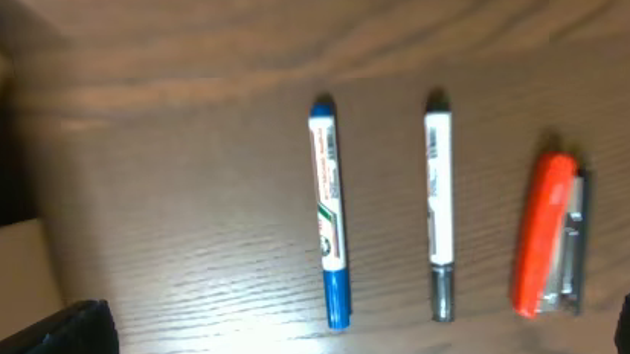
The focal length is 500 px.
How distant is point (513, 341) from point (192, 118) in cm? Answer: 25.3 cm
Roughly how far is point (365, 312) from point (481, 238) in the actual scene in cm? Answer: 8.9 cm
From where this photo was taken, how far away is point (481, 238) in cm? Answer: 31.6 cm
